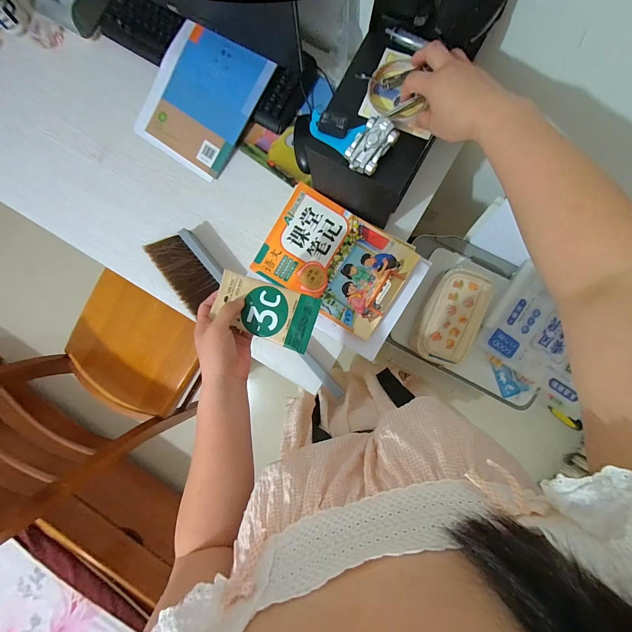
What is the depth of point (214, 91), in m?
0.581
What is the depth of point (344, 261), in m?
0.549
